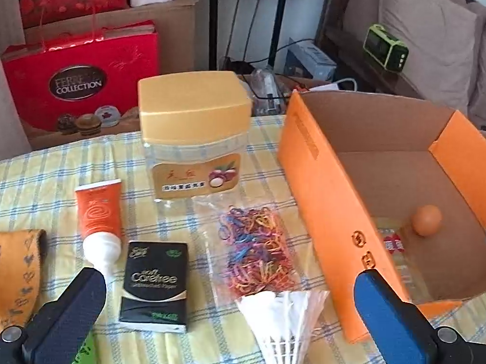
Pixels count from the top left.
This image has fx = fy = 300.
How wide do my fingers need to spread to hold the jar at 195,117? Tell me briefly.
To fit around the jar at 195,117, the fingers should spread 8.5 centimetres.
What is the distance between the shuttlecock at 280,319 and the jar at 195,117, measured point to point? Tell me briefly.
The real-world distance between the shuttlecock at 280,319 and the jar at 195,117 is approximately 15.7 centimetres.
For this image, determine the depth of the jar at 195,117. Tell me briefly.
The estimated depth of the jar at 195,117 from the camera is 21.5 centimetres.
